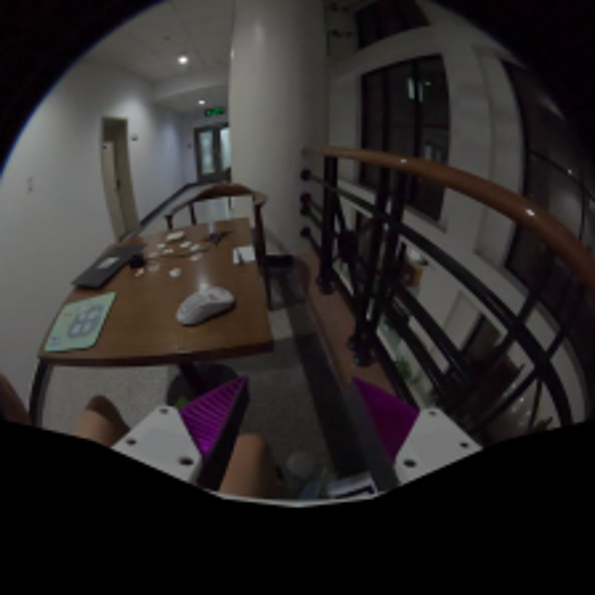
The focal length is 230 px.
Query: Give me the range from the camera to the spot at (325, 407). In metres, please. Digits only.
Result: 0.82
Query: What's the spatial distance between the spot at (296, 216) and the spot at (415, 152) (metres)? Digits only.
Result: 3.53
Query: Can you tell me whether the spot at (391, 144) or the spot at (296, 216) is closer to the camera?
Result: spot at (296, 216)
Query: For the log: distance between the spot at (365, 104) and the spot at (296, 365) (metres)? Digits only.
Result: 6.33
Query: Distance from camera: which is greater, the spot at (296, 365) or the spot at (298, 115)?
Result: spot at (298, 115)
